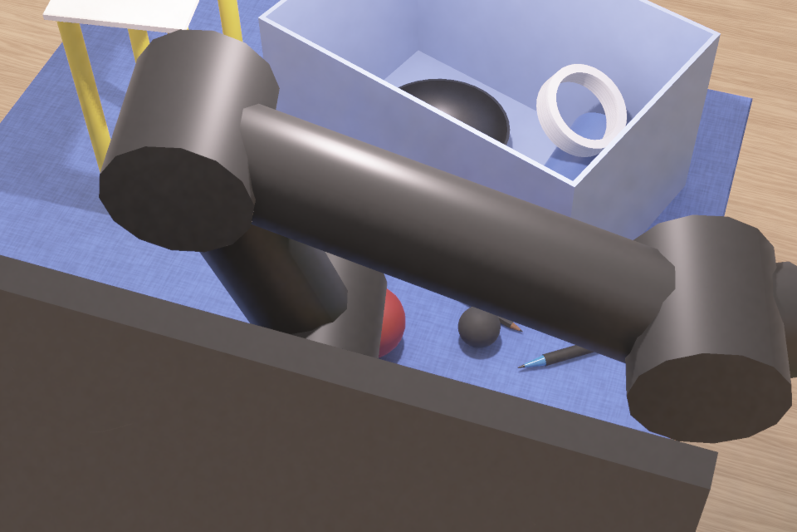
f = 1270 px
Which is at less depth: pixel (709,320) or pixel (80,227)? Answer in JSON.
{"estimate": "pixel (709,320)"}
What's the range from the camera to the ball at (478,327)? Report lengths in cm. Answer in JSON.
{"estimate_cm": 125}
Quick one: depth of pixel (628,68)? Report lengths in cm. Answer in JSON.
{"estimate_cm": 136}
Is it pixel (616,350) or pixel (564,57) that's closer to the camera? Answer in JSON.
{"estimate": "pixel (616,350)"}
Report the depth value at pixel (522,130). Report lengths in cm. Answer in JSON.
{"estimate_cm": 148}
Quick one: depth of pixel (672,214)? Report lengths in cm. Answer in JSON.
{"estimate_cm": 140}
